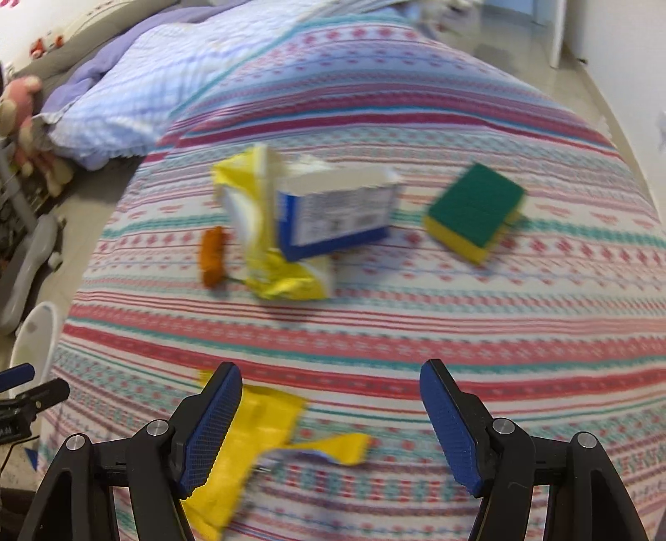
(1) For my depth test, please say which of pixel [131, 461] and pixel [269, 184] is the farther object.
Solution: Pixel [269, 184].
(2) From where the camera stands, is pixel [409, 351] or pixel [112, 354] closer?
Solution: Pixel [409, 351].
(3) Who's closer to the camera, pixel [137, 328] or pixel [485, 420]?
Solution: Pixel [485, 420].
(4) What is the depth value of pixel [427, 340]? I need it in mm.
Solution: 183 mm.
